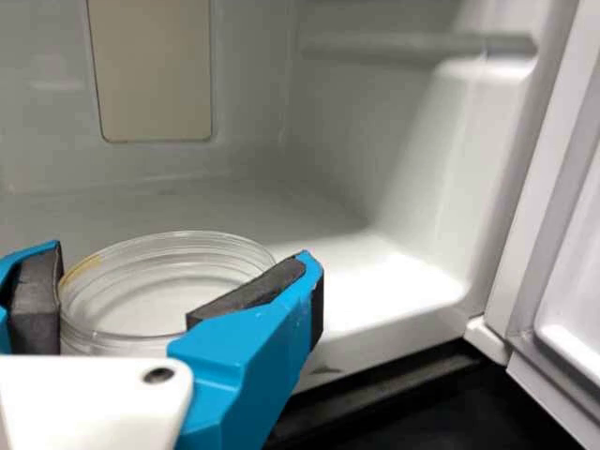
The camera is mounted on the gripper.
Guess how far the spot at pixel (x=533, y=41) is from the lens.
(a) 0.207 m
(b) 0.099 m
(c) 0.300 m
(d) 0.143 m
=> (a) 0.207 m
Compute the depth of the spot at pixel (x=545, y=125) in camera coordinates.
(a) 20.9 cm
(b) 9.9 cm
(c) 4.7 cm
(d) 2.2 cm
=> (a) 20.9 cm
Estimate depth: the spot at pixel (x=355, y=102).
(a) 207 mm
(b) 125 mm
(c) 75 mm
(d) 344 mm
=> (d) 344 mm
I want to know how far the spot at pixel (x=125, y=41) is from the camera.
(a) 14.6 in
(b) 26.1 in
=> (a) 14.6 in
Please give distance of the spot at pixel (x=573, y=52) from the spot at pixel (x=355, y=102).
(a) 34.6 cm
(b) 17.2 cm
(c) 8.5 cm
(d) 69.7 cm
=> (b) 17.2 cm
